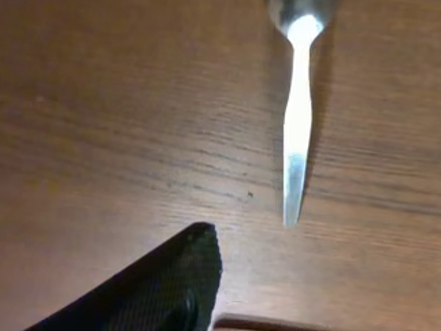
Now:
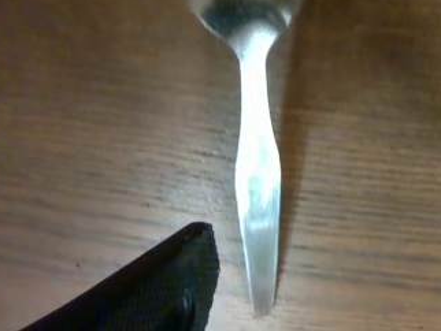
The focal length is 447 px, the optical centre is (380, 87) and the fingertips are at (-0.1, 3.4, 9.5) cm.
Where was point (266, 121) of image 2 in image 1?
[306, 87]
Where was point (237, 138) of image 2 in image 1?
[287, 99]
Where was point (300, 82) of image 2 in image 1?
[325, 65]
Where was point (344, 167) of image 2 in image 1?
[348, 121]
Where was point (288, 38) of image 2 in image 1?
[321, 38]
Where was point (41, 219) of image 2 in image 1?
[149, 151]
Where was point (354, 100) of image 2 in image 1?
[356, 77]
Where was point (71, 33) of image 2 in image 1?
[190, 31]
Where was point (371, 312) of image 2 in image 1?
[363, 226]
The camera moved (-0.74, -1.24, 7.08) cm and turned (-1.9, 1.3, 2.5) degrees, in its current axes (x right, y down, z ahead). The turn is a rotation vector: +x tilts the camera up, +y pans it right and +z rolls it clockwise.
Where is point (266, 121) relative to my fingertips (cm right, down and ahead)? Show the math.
In image 1: (306, 87)
Lens distortion: small
Without the rotation = (306, 87) rotated by (1.9, -1.3, -2.5) degrees = (295, 76)
Shift in y = 76 - 121 = -45 px
Pixels from centre = 76 - 87 = -11 px
Depth = (focal length * move down - pixels from centre * move ahead) / shift = (447 * (-1.24) - (-11) * 7.08) / (-45) = (-554.28 - (-77.88)) / (-45) = -476.4 / (-45) = 10.6 cm
Right of the camera = (x - centre x) * depth / focal length = (266 - 380) * 10.6 / 447 = -2.7 cm
Down from the camera = (y - centre y) * depth / focal length = (121 - 87) * 10.6 / 447 = 0.8 cm
From the fingertips = (right, down, depth) - fingertips = (-2.7, 0.8, 10.6) - (-0.1, 3.4, 9.5) = (-2.6, -2.6, 1.1) cm
Between the fingers? no
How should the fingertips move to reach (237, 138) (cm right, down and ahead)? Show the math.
In image 1: (287, 99)
Lens distortion: small
Without the rotation = (287, 99) rotated by (1.9, -1.3, -2.5) degrees = (277, 88)
Shift in y = 88 - 138 = -50 px
Pixels from centre = 88 - 87 = 1 px
Depth = (focal length * move down - pixels from centre * move ahead) / shift = (447 * (-1.24) - 1 * 7.08) / (-50) = (-554.28 - 7.08) / (-50) = -561.36 / (-50) = 11.2 cm
Right of the camera = (x - centre x) * depth / focal length = (237 - 380) * 11.2 / 447 = -3.6 cm
Down from the camera = (y - centre y) * depth / focal length = (138 - 87) * 11.2 / 447 = 1.3 cm
From the fingertips = (right, down, depth) - fingertips = (-3.6, 1.3, 11.2) - (-0.1, 3.4, 9.5) = (-3.5, -2.1, 1.7) cm
Between the fingers? no
